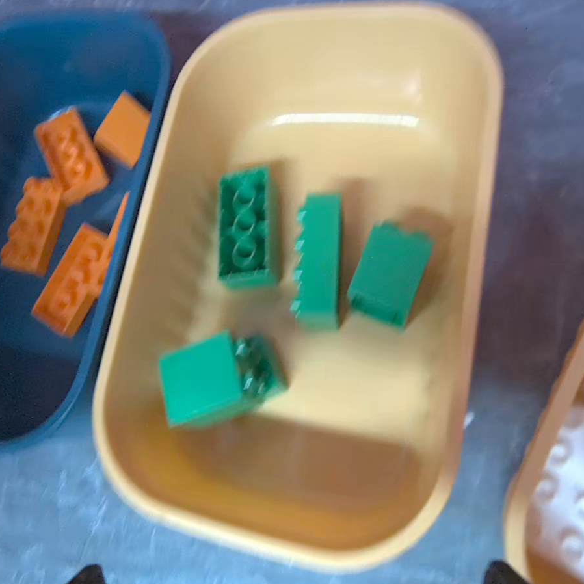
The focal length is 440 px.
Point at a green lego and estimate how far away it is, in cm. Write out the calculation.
Pixel: (383, 287)
Edges: (359, 262), (419, 283)
Span in pixels = sqrt((419 - 359)^2 + (283 - 262)^2) = 64 px
True span: about 3.1 cm
Depth = focal length * true span / span in pixels = 440 * 3.1 / 64 = 21.3 cm
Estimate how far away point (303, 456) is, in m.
0.241
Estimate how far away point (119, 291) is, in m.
0.217
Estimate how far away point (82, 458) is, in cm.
27.7
